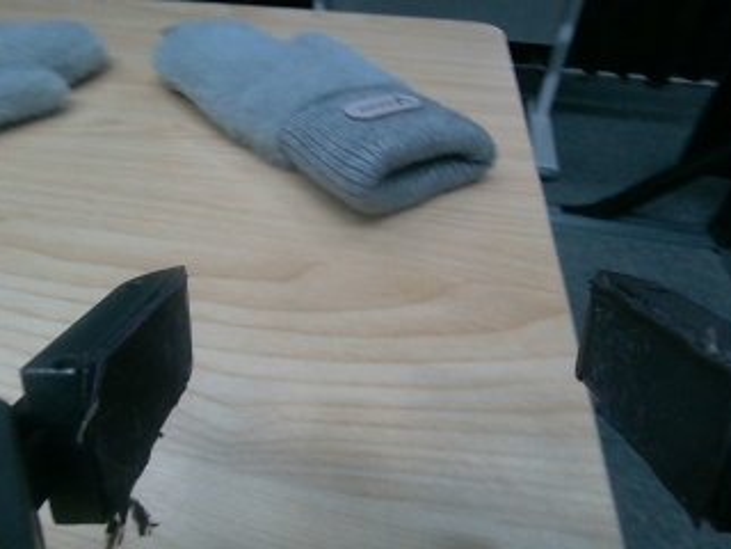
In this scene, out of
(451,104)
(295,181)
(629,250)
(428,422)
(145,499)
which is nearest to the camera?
(145,499)

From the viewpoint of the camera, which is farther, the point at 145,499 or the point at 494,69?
the point at 494,69

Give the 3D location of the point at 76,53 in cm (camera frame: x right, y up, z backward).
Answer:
(-17.9, 13.6, -29.4)

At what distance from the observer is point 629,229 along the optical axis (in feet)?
4.413

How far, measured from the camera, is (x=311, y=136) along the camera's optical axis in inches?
8.18

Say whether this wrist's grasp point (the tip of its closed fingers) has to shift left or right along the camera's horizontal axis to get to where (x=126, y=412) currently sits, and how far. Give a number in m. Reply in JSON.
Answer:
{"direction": "left", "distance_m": 0.036}

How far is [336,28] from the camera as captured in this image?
41.6 cm

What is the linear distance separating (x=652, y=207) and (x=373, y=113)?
1455mm

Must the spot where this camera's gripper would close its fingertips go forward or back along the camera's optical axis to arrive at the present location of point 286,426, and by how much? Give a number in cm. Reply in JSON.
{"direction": "forward", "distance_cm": 2.5}

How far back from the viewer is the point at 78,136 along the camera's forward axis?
0.254 meters

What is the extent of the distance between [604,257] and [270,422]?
4.174ft

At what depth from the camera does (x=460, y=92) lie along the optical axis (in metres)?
0.324

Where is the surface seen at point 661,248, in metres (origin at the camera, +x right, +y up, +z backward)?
(0.746, 0.066, -1.298)

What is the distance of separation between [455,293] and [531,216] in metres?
0.066

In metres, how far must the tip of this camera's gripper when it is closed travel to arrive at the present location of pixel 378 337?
0.054

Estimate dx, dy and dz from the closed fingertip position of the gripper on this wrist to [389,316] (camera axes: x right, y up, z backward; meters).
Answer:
(0.006, -0.008, -0.060)

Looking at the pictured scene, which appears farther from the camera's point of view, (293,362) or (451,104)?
(451,104)

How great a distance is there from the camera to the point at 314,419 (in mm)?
140

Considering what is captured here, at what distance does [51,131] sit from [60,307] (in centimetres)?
14.3

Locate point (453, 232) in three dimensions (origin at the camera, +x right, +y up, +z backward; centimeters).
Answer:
(3.6, 1.8, -21.1)

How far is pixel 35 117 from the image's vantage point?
267 mm

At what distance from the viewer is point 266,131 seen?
0.226m

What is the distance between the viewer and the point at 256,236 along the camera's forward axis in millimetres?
200

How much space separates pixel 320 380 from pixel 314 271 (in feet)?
0.164

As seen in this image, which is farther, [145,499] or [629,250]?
[629,250]

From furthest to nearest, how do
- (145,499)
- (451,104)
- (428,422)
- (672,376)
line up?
(451,104) → (428,422) → (145,499) → (672,376)
